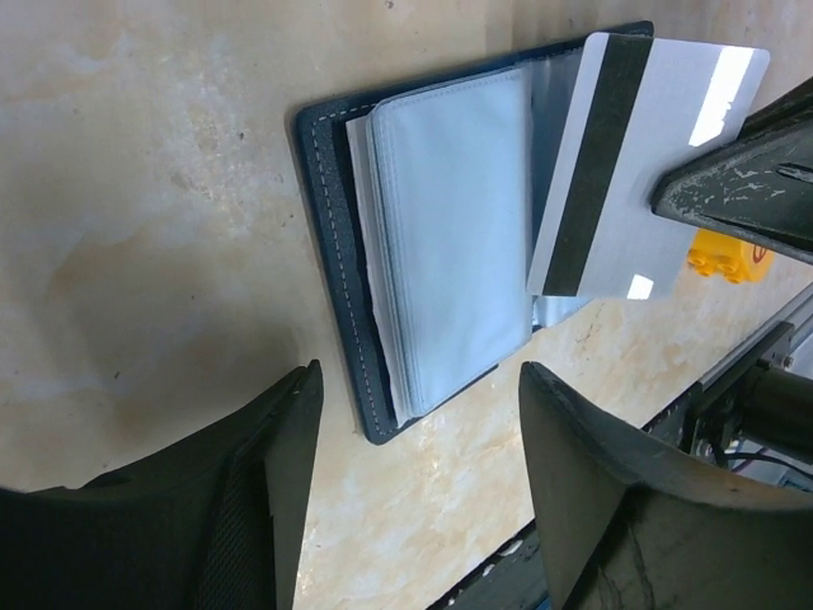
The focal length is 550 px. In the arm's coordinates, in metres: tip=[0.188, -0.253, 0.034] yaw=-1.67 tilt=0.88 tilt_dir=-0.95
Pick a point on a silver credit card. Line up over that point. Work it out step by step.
Silver credit card: pixel (647, 153)
Spot straight below the gripper: (381, 358)
Gap right in the image ≈ 0.078 m
Gap up in the image ≈ 0.057 m
Image right, in the arm's axes = (cos(yaw), sin(yaw)) = (cos(-1.67), sin(-1.67)) = (-0.099, -0.995)
Image up, in the arm's axes = (-sin(yaw), cos(yaw)) = (0.995, -0.099)
Move = gap right * image right + gap up * image up = 0.078 * (-0.099, -0.995) + 0.057 * (0.995, -0.099) = (0.049, -0.083) m
New position = tip + move = (0.188, -0.253) + (0.049, -0.083) = (0.237, -0.336) m
Length of the move = sqrt(0.049^2 + (-0.083)^2) = 0.096 m
Lined up before moving (within 0.02 m)? 0.096 >= 0.02, so no
